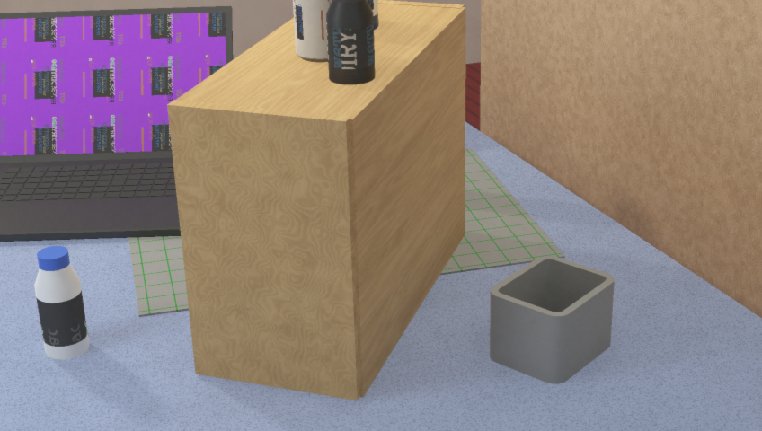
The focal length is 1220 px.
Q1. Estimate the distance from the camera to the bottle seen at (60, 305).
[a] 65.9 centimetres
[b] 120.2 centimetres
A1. [b] 120.2 centimetres

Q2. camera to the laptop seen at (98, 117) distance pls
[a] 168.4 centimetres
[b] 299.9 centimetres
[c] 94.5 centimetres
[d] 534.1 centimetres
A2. [a] 168.4 centimetres

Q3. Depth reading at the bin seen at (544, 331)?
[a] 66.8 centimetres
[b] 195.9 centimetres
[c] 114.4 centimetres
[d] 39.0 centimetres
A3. [c] 114.4 centimetres

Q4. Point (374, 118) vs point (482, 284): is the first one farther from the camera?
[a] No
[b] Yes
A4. [a] No

